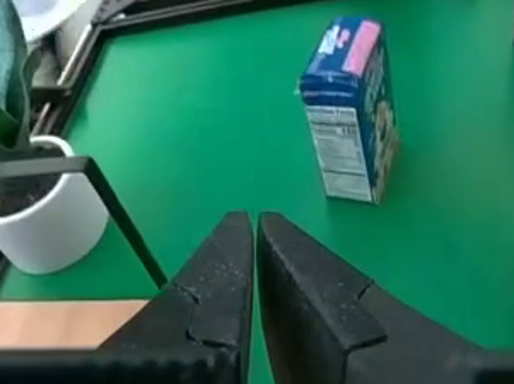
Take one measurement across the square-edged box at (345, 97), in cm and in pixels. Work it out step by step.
Actual span ≈ 13.7 cm
Edge pixels: (336, 20), (359, 201)
Span in pixels = √((359 − 336)² + (201 − 20)²) = 182 px
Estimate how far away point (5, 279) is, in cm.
47.9
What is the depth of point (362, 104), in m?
0.359
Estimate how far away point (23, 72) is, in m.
0.413
